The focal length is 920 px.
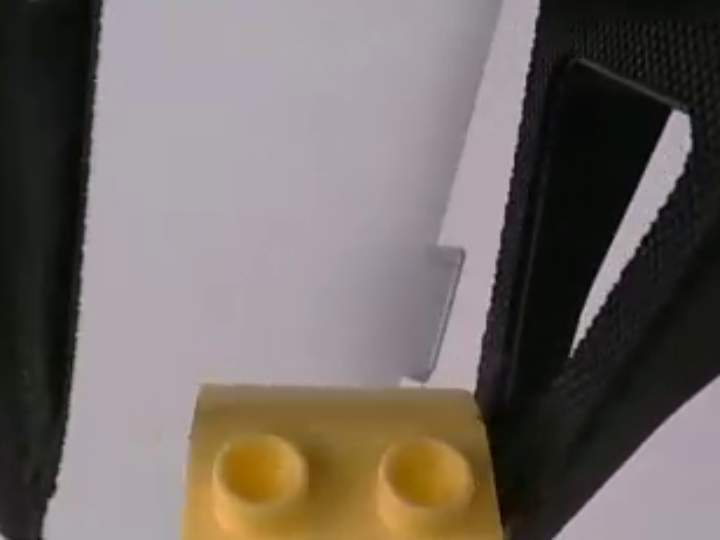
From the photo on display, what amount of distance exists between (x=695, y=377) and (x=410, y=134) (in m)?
0.400

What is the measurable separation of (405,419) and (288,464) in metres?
0.014

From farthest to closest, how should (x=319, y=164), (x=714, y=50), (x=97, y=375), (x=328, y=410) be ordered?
(x=319, y=164) > (x=97, y=375) > (x=328, y=410) > (x=714, y=50)

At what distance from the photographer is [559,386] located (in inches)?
3.69

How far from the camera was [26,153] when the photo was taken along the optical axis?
69 millimetres

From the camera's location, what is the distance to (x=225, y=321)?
17.52 inches

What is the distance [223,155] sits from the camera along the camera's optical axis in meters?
0.440

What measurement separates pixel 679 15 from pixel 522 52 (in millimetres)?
364

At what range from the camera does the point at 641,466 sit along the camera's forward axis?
291 millimetres

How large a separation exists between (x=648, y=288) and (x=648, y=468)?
0.227 meters

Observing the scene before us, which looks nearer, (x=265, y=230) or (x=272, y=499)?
(x=272, y=499)

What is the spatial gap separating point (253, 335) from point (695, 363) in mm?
378

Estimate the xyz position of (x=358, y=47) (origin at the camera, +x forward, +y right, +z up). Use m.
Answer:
(0.463, -0.001, 0.111)

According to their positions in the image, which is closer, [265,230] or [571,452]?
[571,452]

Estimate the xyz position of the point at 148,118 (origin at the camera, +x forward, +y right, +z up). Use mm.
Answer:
(425, -99, 71)

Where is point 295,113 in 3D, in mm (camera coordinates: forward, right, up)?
(453, -32, 77)

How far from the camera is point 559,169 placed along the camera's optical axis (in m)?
0.109

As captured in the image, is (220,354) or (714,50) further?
(220,354)

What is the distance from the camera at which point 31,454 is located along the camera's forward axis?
0.089m

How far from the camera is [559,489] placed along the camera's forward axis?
0.097 m

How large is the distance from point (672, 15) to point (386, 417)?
4.9 centimetres

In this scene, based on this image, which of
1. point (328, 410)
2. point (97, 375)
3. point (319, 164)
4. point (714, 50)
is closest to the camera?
point (714, 50)

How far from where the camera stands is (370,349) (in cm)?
47.4
